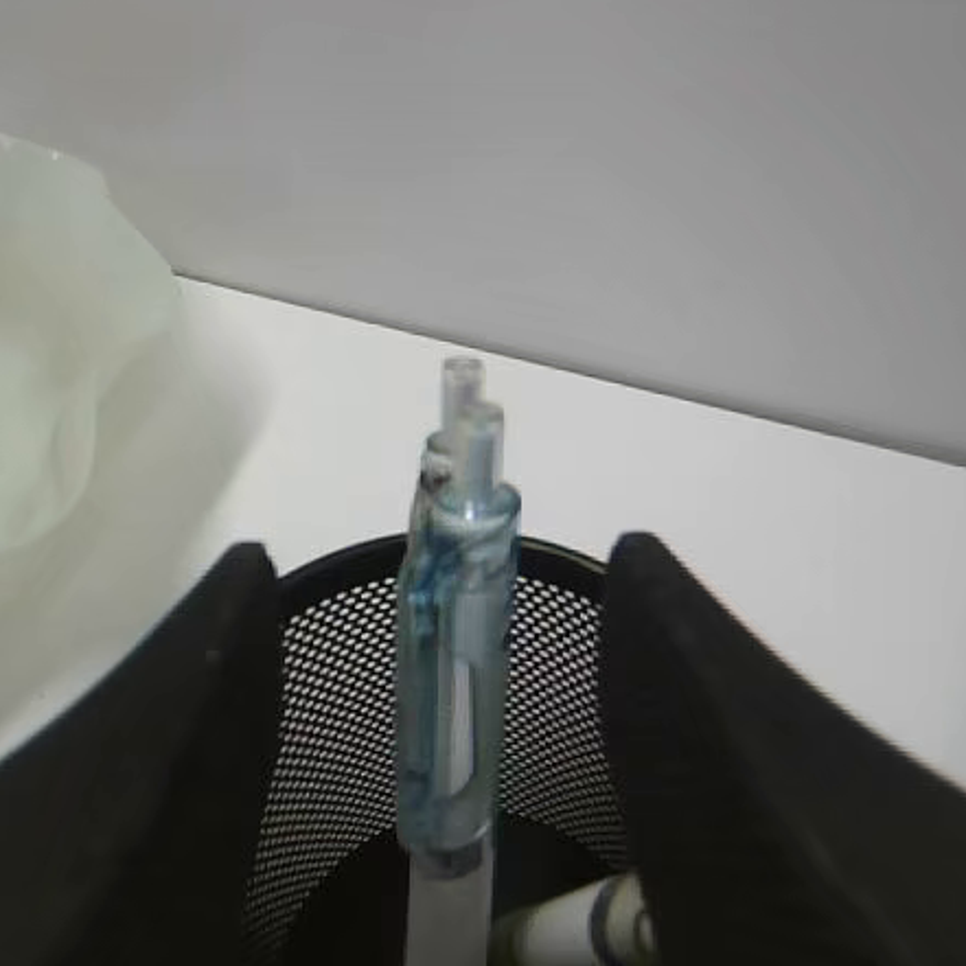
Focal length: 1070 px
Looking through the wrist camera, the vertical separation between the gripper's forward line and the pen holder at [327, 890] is 86 mm down.
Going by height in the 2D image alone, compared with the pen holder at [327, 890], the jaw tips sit higher.
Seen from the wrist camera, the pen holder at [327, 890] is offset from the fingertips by 21 mm to the left.
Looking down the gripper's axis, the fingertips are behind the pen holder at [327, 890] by 41 mm.
